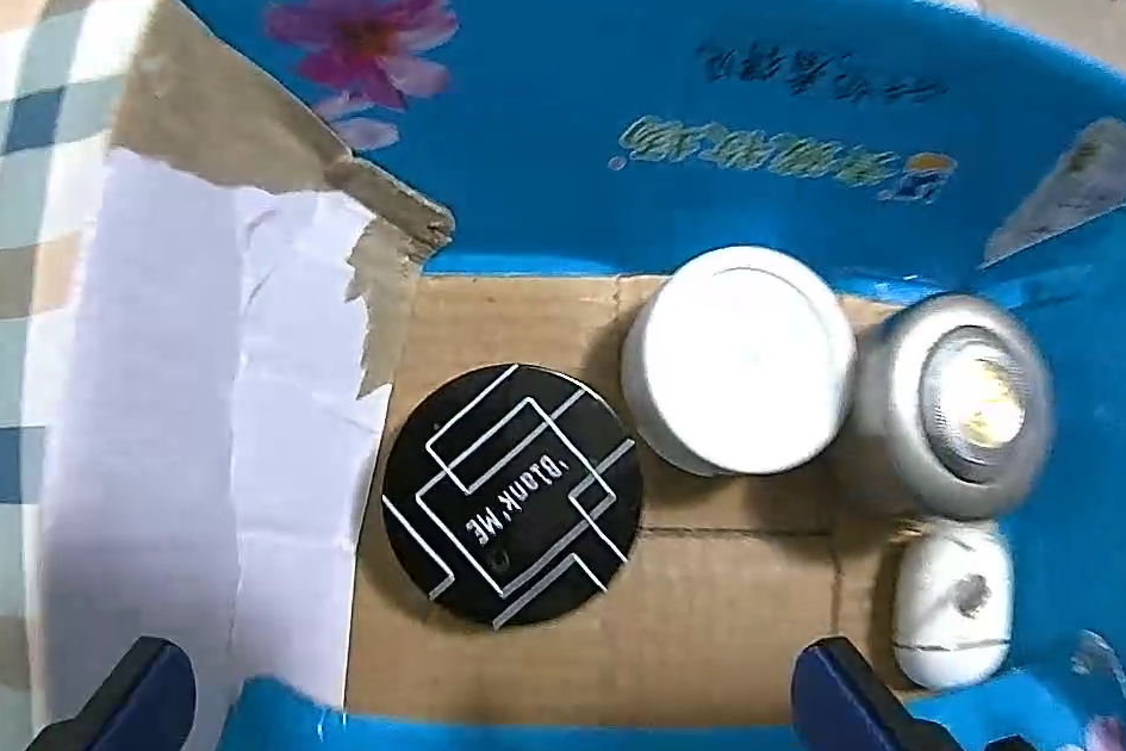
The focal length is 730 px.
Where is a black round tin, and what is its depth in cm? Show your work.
Location: (512, 495)
Endpoints: (383, 525), (639, 465)
Size in the image = √((639 - 383)² + (525 - 465)²) = 263 px
True size ≈ 7.3 cm
Depth = focal length · true size / size in the image = 730 · 7.3 / 263 = 20.3 cm
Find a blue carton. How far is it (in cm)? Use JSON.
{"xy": [721, 118], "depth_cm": 17.4}
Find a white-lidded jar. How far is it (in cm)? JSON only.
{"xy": [739, 360], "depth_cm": 19.6}
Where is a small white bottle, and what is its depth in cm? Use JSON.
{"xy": [952, 604], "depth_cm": 19.9}
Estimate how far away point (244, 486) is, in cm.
19.5
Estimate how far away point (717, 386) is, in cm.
19.6
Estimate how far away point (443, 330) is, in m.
0.231
